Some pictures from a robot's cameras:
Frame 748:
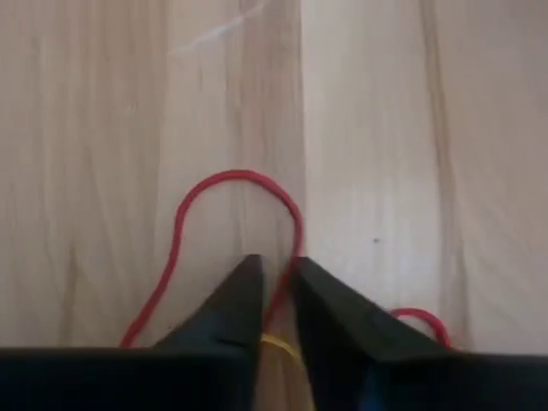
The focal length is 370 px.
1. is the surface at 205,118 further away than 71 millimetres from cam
Yes.
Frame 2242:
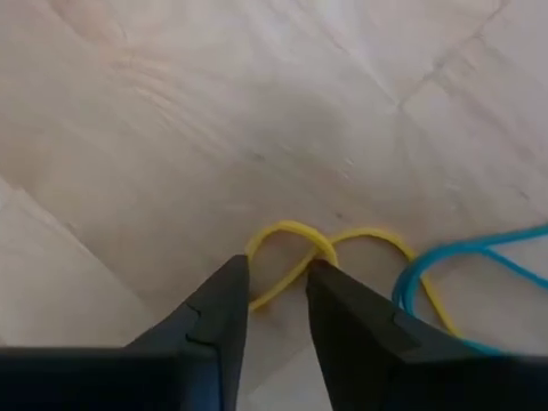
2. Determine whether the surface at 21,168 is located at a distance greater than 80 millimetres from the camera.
Yes.
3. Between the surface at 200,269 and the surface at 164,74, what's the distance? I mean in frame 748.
58 millimetres.
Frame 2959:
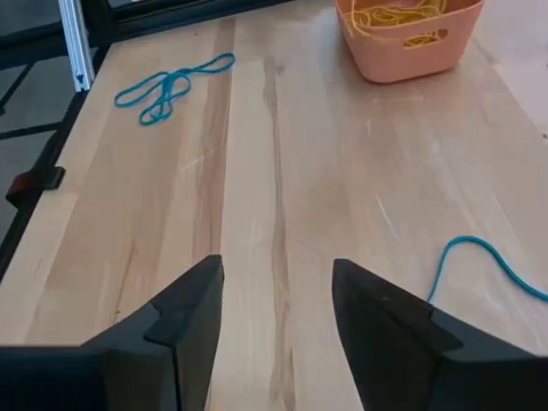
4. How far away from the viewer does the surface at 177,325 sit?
63 millimetres.
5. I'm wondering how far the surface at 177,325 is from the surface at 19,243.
314 millimetres.
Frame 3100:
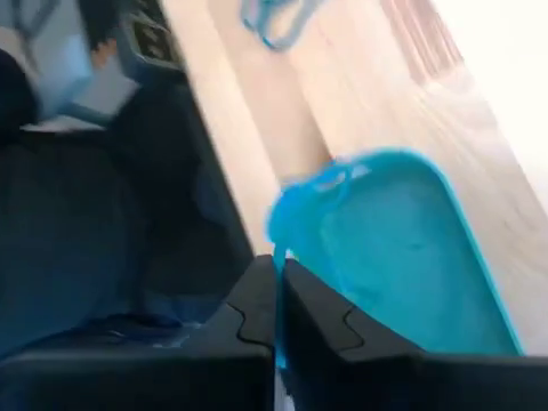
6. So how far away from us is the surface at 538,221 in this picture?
205 millimetres.
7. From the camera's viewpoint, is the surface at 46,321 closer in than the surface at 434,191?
No.
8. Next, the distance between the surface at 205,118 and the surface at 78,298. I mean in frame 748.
61 millimetres.
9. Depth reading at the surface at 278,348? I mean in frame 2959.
214 millimetres.
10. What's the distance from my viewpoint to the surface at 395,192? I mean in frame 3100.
239 millimetres.
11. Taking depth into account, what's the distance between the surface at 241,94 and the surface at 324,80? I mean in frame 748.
25 millimetres.
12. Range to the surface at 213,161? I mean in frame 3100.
317 millimetres.
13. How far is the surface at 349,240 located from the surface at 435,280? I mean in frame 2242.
26 millimetres.
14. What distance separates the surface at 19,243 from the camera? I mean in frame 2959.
302 millimetres.
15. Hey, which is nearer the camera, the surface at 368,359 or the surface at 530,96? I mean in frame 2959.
The surface at 368,359.
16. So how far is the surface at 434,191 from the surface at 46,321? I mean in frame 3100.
679 millimetres.
